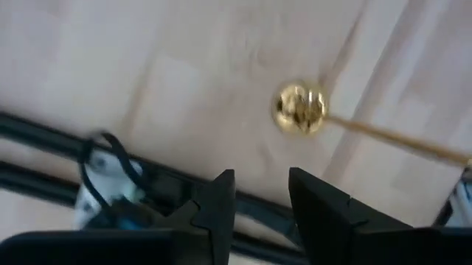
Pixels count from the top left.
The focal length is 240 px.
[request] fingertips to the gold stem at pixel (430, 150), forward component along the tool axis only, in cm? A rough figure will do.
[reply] 19
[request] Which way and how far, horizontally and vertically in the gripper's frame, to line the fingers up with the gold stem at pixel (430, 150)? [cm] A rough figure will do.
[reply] right: 25, down: 7
